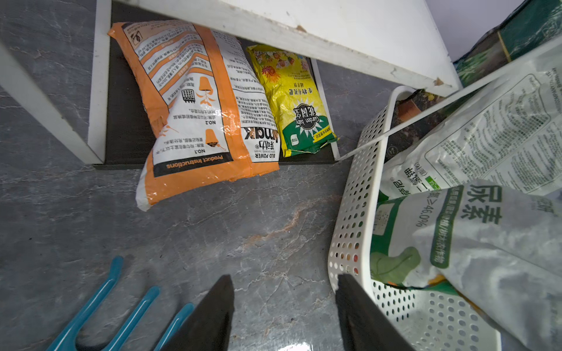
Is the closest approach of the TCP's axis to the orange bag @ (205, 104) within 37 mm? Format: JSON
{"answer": false}
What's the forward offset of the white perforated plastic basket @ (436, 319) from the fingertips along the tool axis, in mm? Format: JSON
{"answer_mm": 105}
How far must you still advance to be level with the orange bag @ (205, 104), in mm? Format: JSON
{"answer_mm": 111}
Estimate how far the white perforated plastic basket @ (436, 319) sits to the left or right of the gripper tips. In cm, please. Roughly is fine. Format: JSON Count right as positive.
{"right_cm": 23}
